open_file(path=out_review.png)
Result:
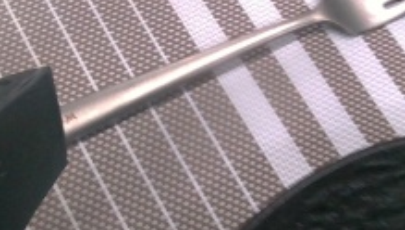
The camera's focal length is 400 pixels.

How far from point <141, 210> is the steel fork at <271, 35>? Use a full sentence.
The direct distance between the steel fork at <271, 35> and point <141, 210> works out to 75 mm.
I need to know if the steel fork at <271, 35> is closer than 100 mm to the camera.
No
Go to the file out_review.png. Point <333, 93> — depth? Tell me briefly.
The picture puts point <333, 93> at a depth of 139 mm.
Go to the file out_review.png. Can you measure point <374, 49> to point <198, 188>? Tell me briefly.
The 3D distance between point <374, 49> and point <198, 188> comes to 82 mm.
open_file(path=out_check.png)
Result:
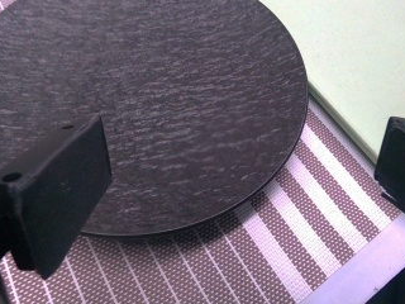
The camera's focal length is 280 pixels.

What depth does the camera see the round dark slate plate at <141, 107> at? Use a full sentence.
In this image, the depth of the round dark slate plate at <141, 107> is roughly 183 mm.
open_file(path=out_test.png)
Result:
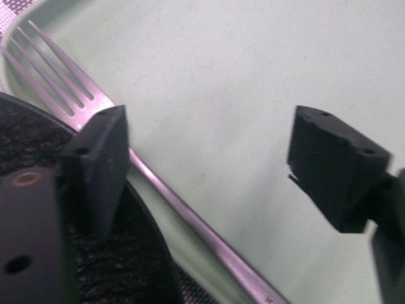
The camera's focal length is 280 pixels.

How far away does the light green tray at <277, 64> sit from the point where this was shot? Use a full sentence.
In camera coordinates, the light green tray at <277, 64> has a depth of 155 mm.
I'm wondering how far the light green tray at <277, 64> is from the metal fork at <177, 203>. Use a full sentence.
The vector from the metal fork at <177, 203> to the light green tray at <277, 64> has a length of 95 mm.
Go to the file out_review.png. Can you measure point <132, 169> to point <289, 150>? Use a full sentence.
The segment joining point <132, 169> and point <289, 150> has a length of 52 mm.
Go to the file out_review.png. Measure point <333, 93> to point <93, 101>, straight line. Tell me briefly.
The Euclidean distance from point <333, 93> to point <93, 101> measures 82 mm.
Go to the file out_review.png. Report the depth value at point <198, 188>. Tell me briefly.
The distance from the camera to point <198, 188> is 128 mm.
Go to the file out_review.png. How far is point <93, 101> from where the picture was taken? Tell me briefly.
The camera sees point <93, 101> at a depth of 134 mm.
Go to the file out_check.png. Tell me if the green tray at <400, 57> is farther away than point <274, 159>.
Yes
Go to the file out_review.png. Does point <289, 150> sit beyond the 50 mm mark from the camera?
Yes
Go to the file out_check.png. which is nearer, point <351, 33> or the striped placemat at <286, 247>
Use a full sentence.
Depth-wise, of point <351, 33> and the striped placemat at <286, 247>, the nearer is the striped placemat at <286, 247>.
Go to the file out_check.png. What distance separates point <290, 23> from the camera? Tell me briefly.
The camera sees point <290, 23> at a depth of 230 mm.
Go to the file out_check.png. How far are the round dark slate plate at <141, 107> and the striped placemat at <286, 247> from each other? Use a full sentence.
Measured in 3D, the distance from the round dark slate plate at <141, 107> to the striped placemat at <286, 247> is 125 mm.
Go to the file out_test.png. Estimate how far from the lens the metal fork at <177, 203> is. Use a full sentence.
From where the picture was taken, the metal fork at <177, 203> is about 129 mm away.
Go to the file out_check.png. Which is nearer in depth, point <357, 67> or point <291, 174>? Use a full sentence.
Comparing how far point <357, 67> and point <291, 174> are from the camera, the nearer is point <291, 174>.
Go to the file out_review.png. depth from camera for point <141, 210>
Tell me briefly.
Point <141, 210> lies at roughly 126 mm from the camera.
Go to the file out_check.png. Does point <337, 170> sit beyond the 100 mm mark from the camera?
Yes
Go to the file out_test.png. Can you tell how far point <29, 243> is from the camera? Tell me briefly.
The picture puts point <29, 243> at a depth of 55 mm.
